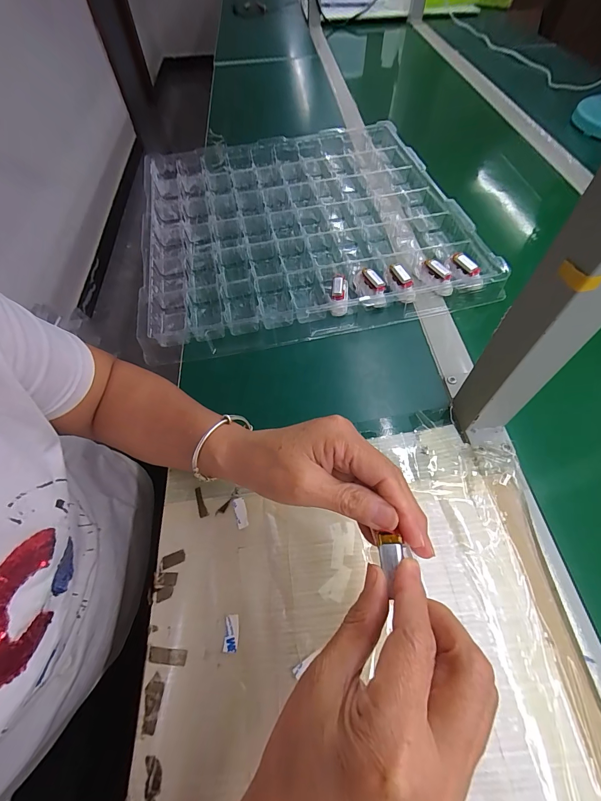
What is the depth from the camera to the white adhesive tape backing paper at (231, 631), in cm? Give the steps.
Opposite edges: (233, 614), (229, 653)
Real size parallel to the image plane ≈ 3.1 cm
Size in the image = √((233 − 229)² + (653 − 614)²) = 39 px
Focal length ≈ 340 px
Depth = focal length × real size ÷ size in the image = 340 × 3.1 ÷ 39 = 27.0 cm
